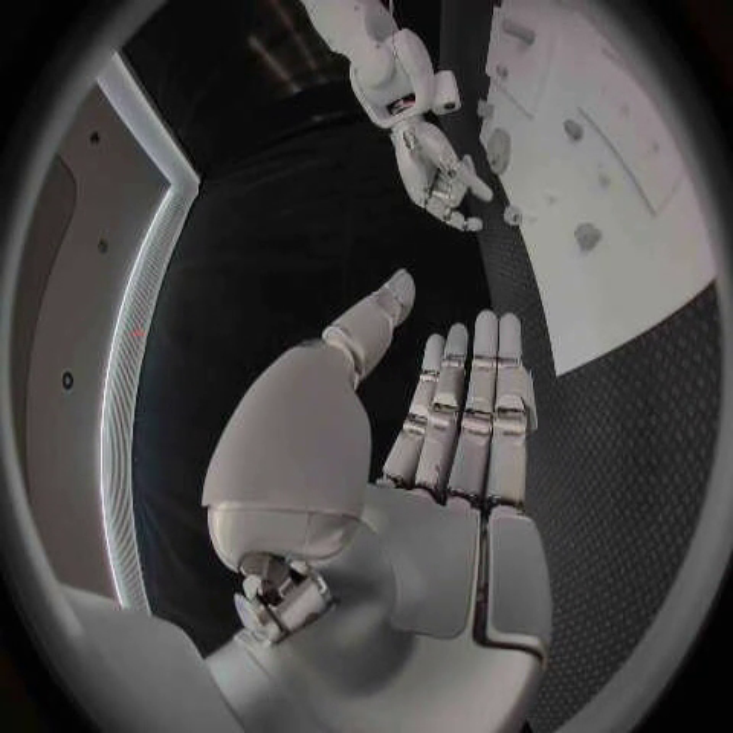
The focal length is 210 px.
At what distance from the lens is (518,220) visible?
211mm
